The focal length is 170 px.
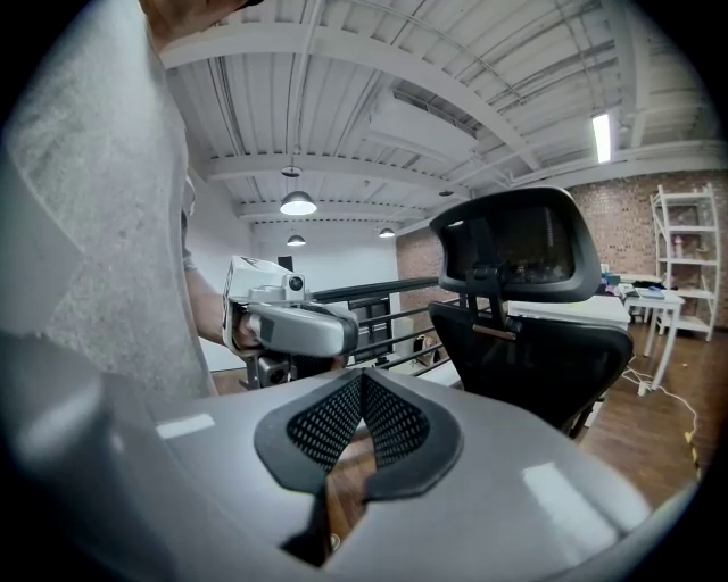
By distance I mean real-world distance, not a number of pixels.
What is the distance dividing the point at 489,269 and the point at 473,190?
5.100 metres

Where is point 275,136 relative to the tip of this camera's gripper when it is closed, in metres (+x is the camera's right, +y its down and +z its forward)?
(-1.191, -2.064, 1.610)

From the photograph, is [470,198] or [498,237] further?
[470,198]

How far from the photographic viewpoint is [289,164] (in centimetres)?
217.9

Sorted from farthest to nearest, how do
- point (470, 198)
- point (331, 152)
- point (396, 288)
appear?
point (470, 198) > point (331, 152) > point (396, 288)

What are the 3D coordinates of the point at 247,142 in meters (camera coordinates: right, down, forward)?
(-1.610, -1.972, 1.659)

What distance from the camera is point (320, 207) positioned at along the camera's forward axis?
13.927 feet

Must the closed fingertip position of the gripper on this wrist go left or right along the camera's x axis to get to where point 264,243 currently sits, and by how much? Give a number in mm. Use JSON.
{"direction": "left", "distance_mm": 3394}

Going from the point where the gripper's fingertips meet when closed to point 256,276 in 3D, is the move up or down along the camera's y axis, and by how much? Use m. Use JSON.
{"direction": "up", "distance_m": 0.063}

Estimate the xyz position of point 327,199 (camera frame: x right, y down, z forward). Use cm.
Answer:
(-99.7, -228.3, 417.0)

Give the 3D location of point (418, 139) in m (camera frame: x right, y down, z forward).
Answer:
(0.663, -1.852, 1.720)

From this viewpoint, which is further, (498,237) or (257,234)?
(257,234)

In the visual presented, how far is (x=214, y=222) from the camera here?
238.2 cm

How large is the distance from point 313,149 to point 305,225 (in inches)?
148.45

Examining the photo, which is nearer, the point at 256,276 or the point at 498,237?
the point at 256,276

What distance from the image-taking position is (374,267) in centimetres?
695.6

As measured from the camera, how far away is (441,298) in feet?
17.603

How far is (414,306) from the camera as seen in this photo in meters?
6.701

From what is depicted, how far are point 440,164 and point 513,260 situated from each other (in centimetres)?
360.6

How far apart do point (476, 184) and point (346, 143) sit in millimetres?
3379

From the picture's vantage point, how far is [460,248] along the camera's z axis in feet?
1.174

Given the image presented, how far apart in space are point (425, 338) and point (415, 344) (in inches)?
25.83

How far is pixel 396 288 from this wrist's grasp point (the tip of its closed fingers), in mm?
1101

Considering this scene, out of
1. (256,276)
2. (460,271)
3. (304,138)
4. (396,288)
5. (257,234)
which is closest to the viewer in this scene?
(256,276)

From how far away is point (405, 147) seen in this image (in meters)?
1.865

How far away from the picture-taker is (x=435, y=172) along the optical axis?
3.043 meters

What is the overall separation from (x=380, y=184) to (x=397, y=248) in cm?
396.3
